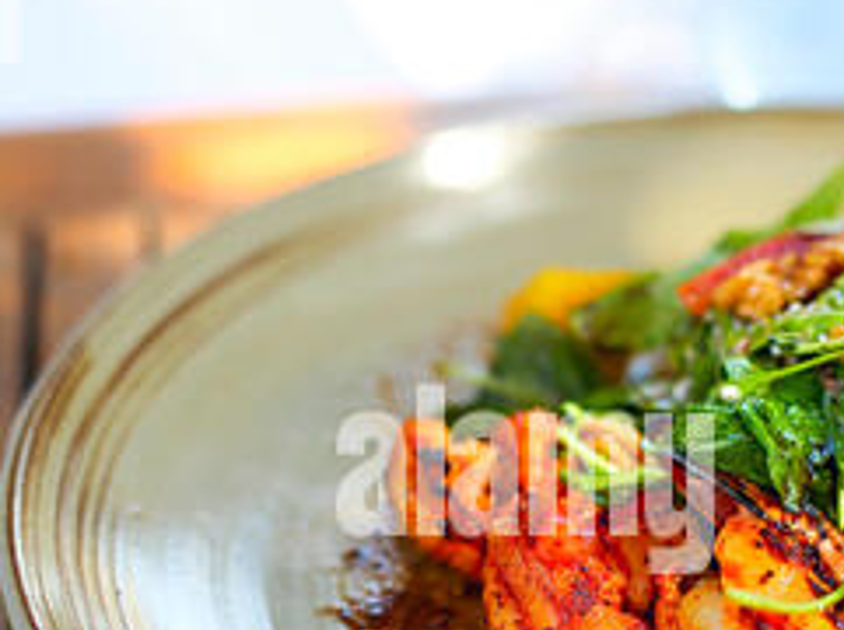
Report the depth value at the diced mango at 562,292.
=> 63.3 centimetres.
Tell me how far into the scene pixel 457,502 sits, measured from the camera.
=> 55.2 centimetres.
What is the Euclidean distance between the grilled shrimp at 576,603 and the diced mango at 562,292?
=> 13.9 centimetres.
Given 100 centimetres, is pixel 400,348 nearer the camera than that? (yes/no)
=> Yes.
Pixel 138,208 or the grilled shrimp at 576,603, farther from camera?
=> Pixel 138,208.
